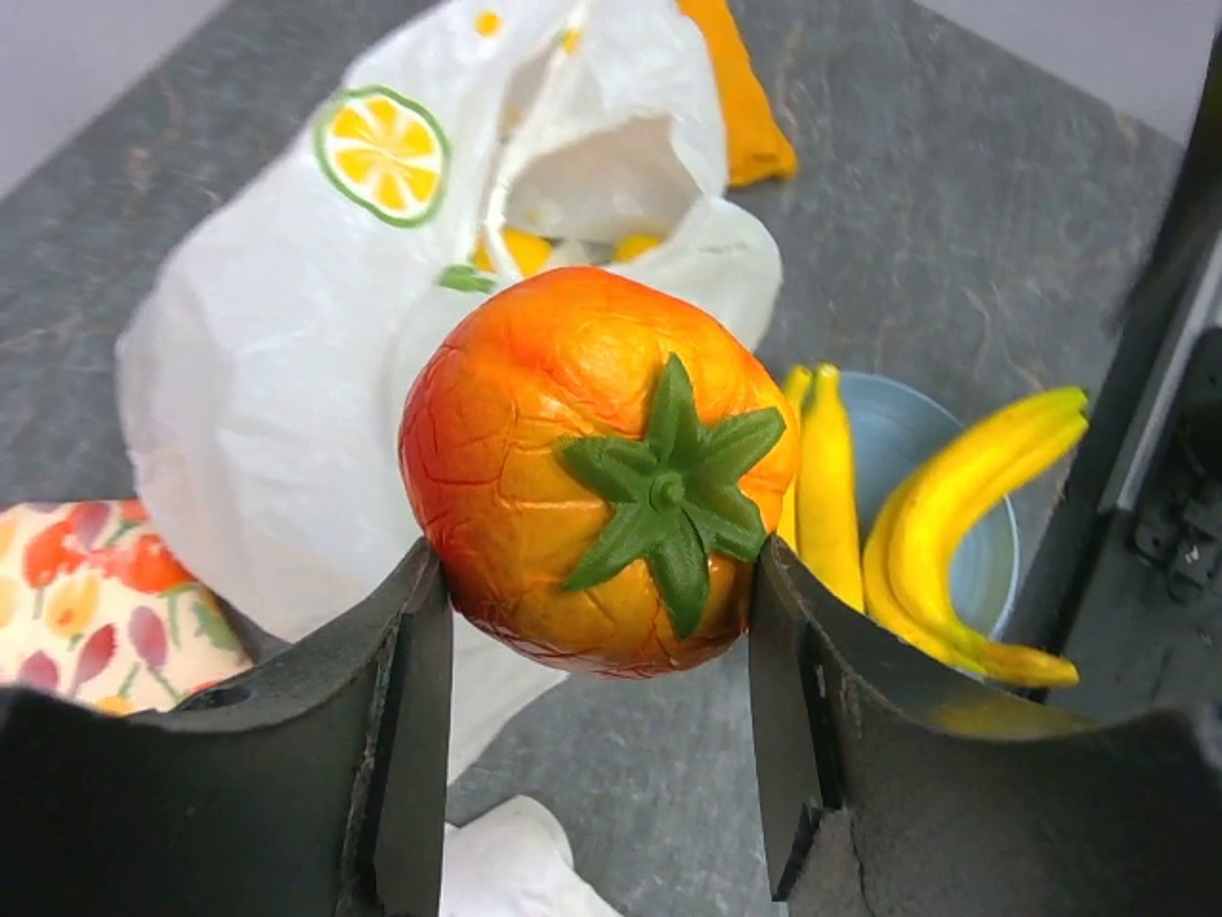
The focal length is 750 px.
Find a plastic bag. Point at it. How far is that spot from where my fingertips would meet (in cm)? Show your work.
Where the fingertips would meet: at (613, 555), depth ≈ 14.9 cm
Plastic bag: at (558, 119), depth ≈ 38.3 cm
Forward = object depth - fingertip depth = 38.3 - 14.9 = 23.4 cm
Right of the fingertips ≈ -3.1 cm
Down from the fingertips ≈ -19.4 cm
Total distance = sqrt(forward^2 + right^2 + down^2) = sqrt(23.4^2 + (-3.1)^2 + (-19.4)^2) = 30.6 cm
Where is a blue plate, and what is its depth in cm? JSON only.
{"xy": [902, 425], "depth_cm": 48.3}
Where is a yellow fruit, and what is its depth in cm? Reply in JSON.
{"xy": [829, 545], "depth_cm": 43.0}
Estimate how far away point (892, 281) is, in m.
0.542
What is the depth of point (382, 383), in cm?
29.9
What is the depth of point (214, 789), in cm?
5.1
